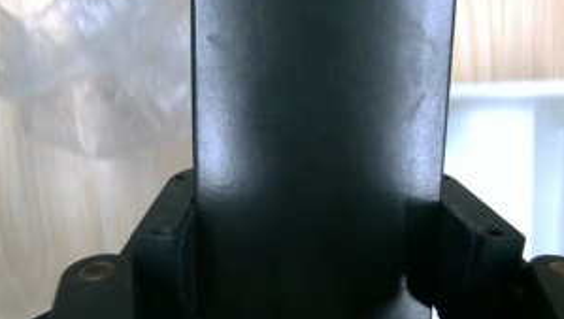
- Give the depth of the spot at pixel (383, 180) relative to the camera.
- ~8.3 centimetres
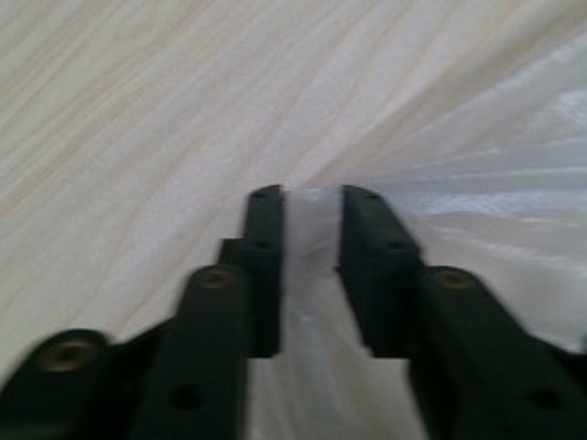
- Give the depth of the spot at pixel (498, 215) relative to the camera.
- ~12.3 centimetres
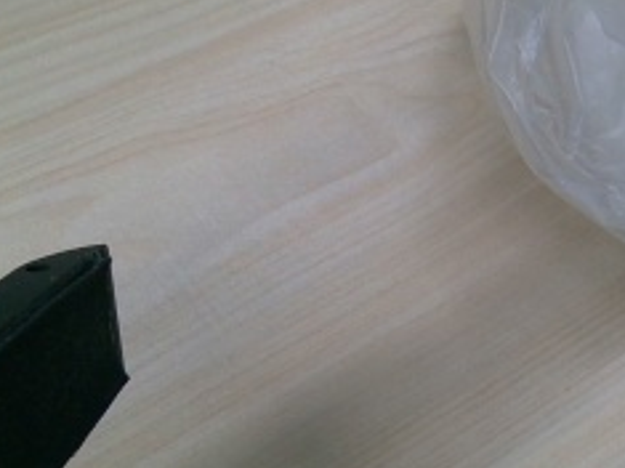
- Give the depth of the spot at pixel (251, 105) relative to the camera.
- ~17.7 centimetres
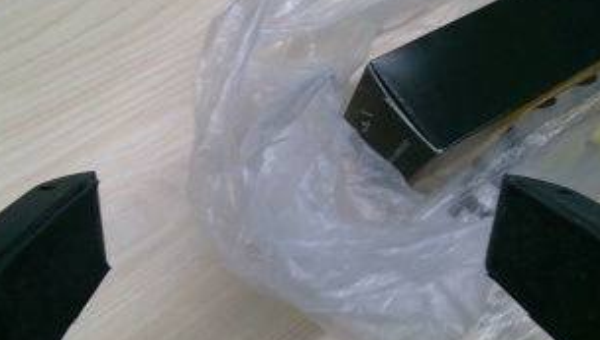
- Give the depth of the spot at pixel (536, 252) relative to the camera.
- ~8.8 centimetres
